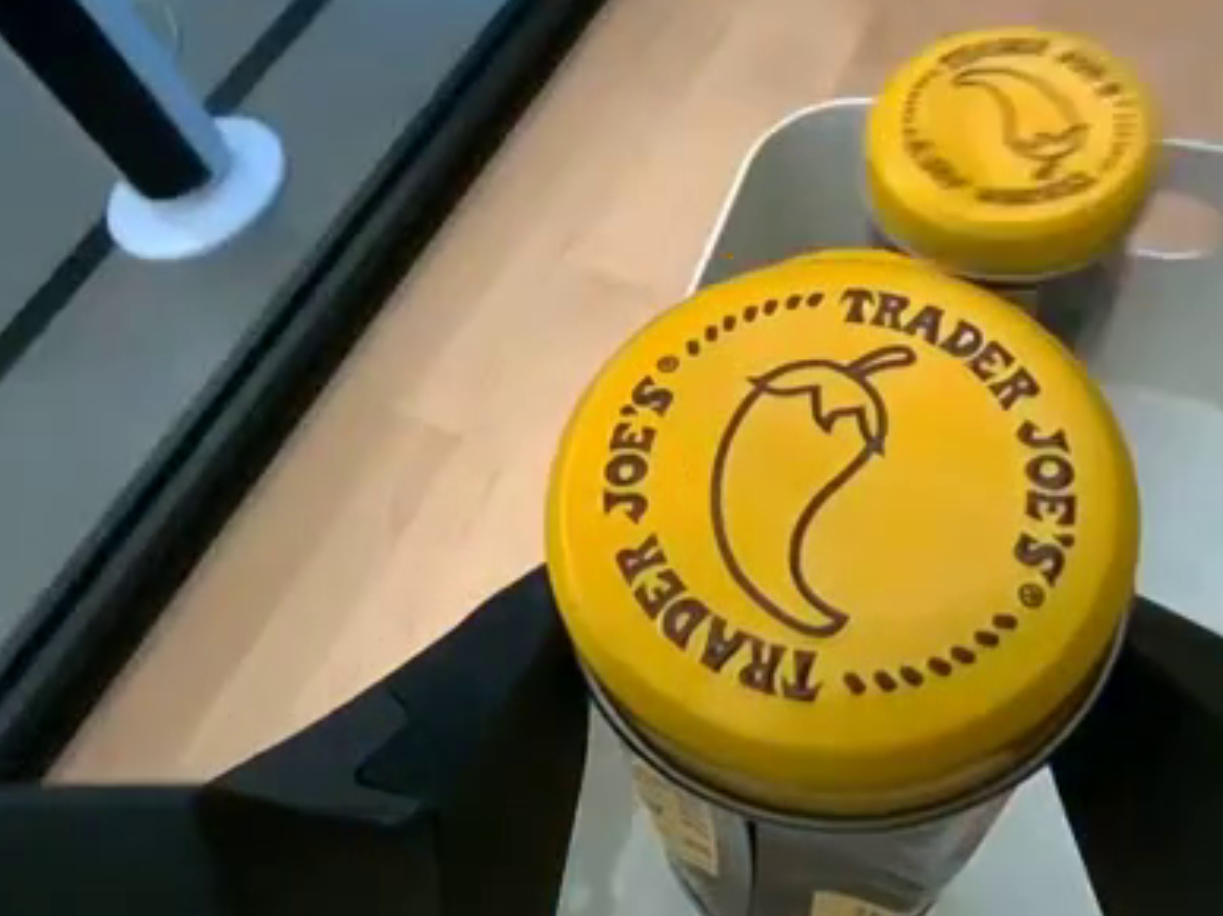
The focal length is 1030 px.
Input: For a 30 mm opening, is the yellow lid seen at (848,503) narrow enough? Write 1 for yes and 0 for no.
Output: 0
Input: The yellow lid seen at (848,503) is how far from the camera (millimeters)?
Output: 81
